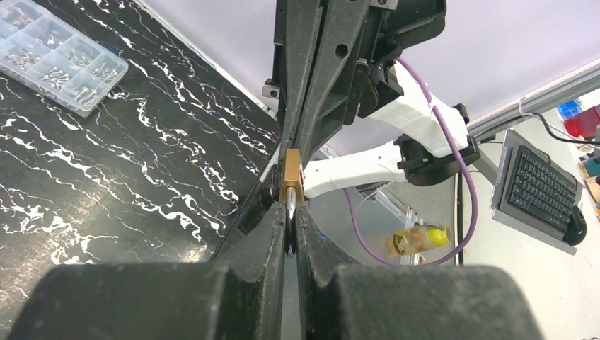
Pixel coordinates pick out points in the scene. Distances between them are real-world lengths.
**Question:** Quick check: how far is pixel column 296, row 136 from pixel column 165, row 148? Roughly is fine.
**Answer:** 51 cm

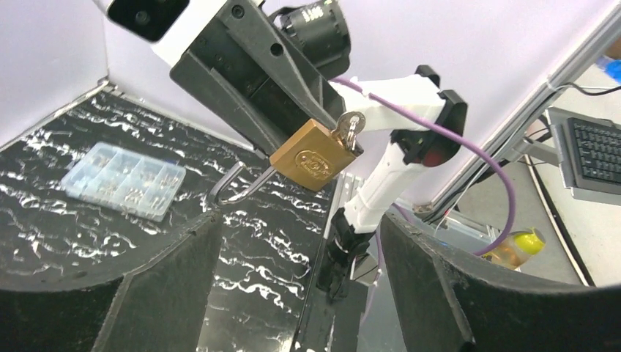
**Question:** Quick check: how far is pixel column 60, row 209 from pixel column 551, row 264? Roughly is fine.
**Answer:** 284 cm

